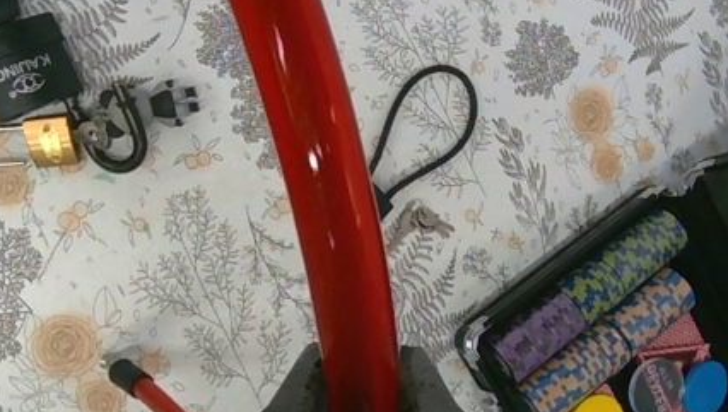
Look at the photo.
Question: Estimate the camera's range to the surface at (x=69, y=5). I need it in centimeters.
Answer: 45.9 cm

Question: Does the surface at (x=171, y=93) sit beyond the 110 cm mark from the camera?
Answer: No

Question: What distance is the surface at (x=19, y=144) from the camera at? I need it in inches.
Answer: 17.7 in

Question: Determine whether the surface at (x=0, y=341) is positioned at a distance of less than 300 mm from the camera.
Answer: No

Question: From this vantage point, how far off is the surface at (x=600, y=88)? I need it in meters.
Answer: 0.580 m

